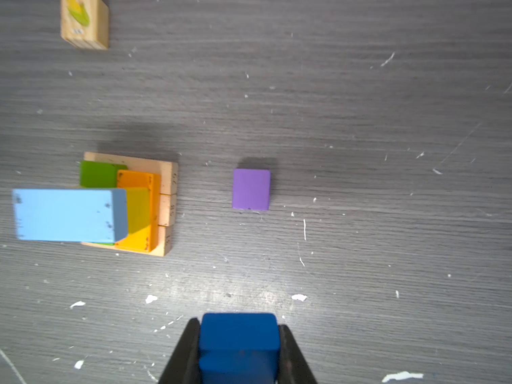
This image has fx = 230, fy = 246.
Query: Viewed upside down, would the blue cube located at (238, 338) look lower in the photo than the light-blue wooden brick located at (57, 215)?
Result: no
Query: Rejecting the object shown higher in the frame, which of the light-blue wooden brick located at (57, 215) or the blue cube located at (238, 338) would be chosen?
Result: the blue cube
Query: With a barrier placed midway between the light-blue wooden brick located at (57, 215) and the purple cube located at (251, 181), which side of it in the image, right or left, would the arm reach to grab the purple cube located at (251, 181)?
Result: right
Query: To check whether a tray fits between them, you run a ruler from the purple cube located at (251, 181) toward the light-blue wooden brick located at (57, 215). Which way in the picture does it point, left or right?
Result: left
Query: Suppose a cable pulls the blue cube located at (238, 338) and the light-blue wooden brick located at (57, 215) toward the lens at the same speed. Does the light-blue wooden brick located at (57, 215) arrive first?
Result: no
